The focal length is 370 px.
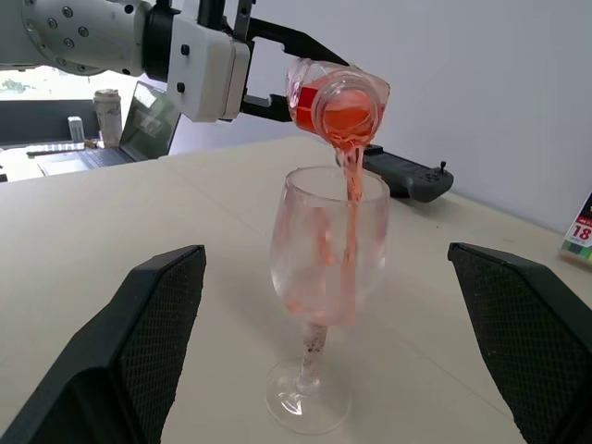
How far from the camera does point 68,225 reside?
47.2 cm

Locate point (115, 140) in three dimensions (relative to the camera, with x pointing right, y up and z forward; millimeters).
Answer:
(-529, 241, 1072)

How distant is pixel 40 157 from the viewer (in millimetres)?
957

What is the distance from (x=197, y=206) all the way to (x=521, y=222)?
0.527 meters

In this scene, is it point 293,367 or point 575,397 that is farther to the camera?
point 293,367

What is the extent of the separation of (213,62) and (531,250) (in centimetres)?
52.0

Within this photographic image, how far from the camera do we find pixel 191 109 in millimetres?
213

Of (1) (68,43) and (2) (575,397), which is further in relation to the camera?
(1) (68,43)

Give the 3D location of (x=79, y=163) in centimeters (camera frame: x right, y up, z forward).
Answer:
(-56.6, 15.3, 95.1)

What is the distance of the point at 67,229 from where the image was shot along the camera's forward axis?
46.0cm

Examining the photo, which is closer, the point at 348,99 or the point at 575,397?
the point at 575,397

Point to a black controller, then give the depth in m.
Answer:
(407, 177), 0.584 m

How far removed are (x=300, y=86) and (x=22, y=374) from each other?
0.297 metres

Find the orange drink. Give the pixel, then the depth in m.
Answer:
(351, 190), 0.224 m

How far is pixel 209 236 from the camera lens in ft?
1.559

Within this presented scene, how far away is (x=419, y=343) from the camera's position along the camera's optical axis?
1.109 feet

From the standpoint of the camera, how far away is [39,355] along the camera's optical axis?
0.950 ft

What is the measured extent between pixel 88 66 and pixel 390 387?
331 mm

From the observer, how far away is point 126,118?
3.634 feet
